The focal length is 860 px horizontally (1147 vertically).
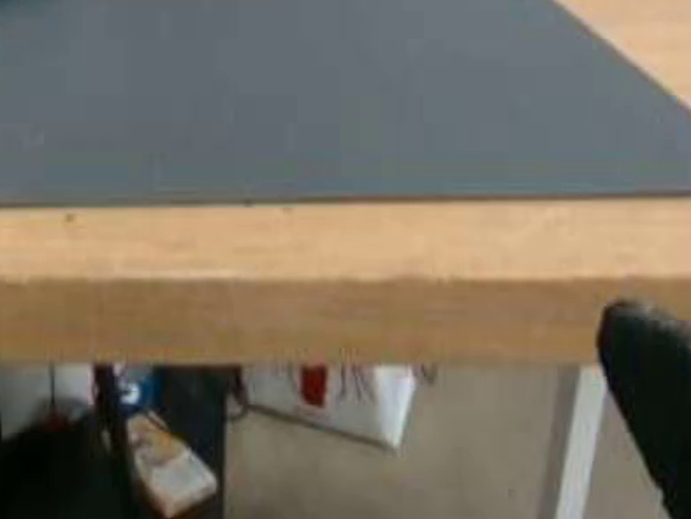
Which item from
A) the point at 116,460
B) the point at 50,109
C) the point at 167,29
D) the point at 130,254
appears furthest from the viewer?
the point at 116,460

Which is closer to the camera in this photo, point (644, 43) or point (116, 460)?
point (644, 43)

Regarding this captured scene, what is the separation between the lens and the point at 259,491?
1.33m

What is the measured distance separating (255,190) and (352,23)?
0.17 metres

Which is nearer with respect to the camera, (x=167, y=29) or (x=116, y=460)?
(x=167, y=29)

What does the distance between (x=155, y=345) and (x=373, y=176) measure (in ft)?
0.25

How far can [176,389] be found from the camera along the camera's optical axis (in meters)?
1.38

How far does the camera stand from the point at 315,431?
4.821 ft

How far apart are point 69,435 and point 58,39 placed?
38.38 inches

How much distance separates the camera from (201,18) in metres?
0.40

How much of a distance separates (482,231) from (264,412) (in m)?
1.29

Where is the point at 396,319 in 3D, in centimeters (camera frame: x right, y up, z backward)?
(1.1, -1.1, -20.8)

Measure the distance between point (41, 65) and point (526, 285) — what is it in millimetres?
221

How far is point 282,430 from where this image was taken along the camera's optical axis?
4.812 ft

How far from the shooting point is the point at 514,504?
137.2cm

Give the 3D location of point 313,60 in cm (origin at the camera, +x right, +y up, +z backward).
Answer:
(-1.4, 5.8, -34.0)

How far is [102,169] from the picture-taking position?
25.2 centimetres

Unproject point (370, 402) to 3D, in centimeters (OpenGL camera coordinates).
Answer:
(3.3, -17.5, -141.6)

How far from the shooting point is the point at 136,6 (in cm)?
42.5

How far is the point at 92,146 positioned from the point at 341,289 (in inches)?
4.15

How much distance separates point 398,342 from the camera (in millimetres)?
210

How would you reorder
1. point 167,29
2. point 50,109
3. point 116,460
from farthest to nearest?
point 116,460
point 167,29
point 50,109
